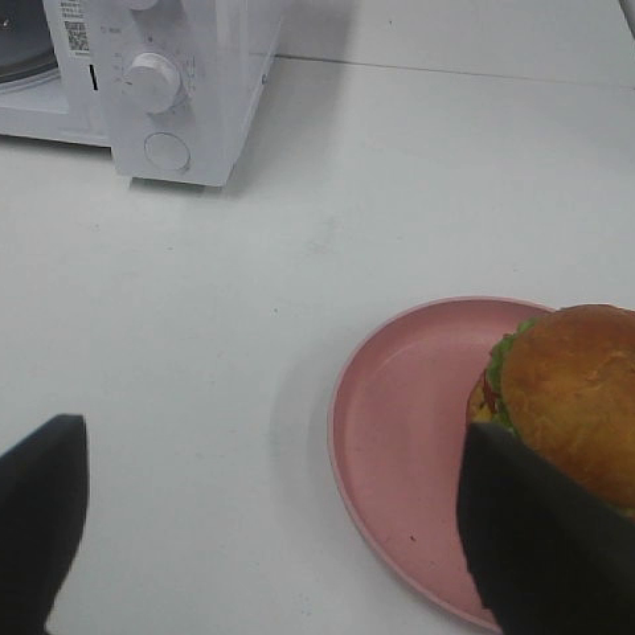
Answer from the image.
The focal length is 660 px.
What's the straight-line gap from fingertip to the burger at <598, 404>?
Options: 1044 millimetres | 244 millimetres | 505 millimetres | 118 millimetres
244 millimetres
